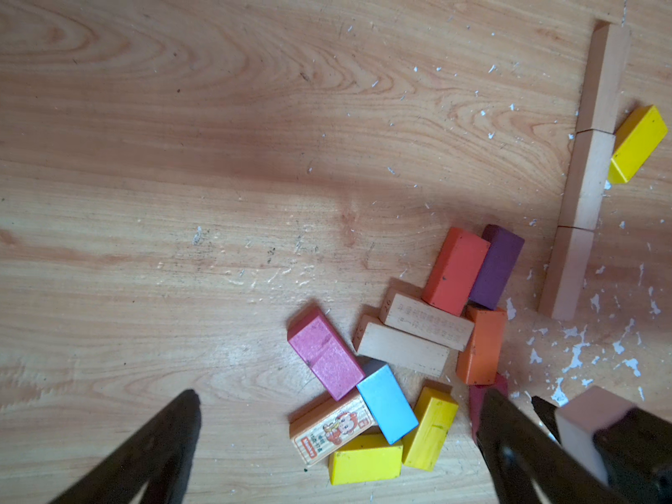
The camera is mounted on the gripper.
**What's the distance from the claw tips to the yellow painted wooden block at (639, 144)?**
32.5 centimeters

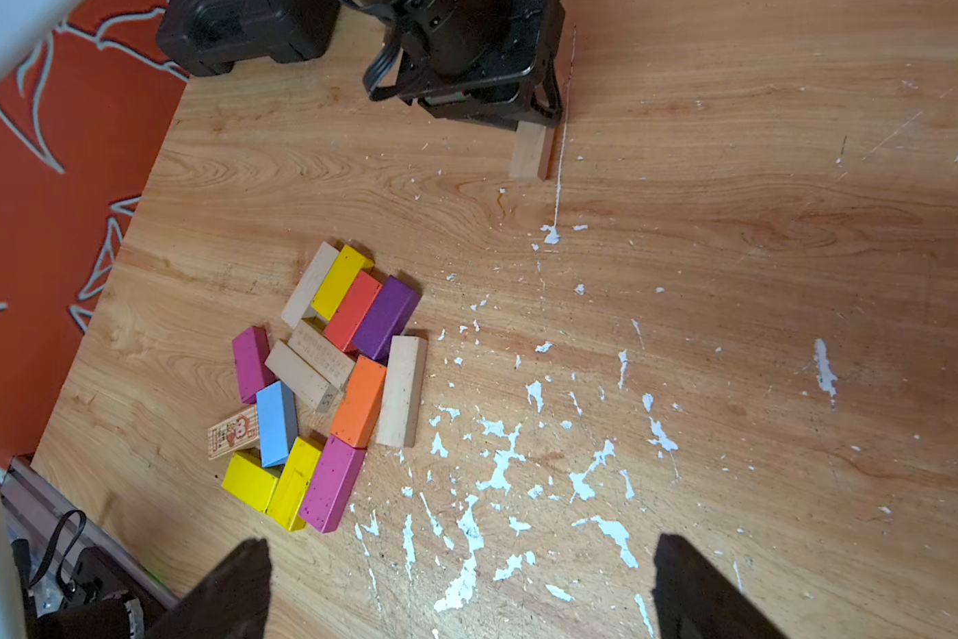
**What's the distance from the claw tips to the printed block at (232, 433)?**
36.9 centimeters

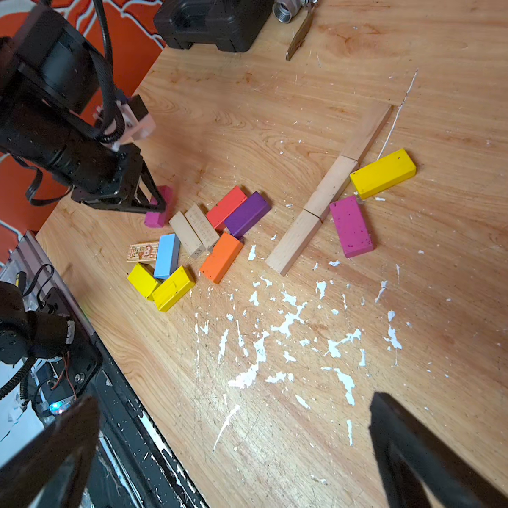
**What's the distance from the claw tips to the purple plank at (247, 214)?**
29.4 centimeters

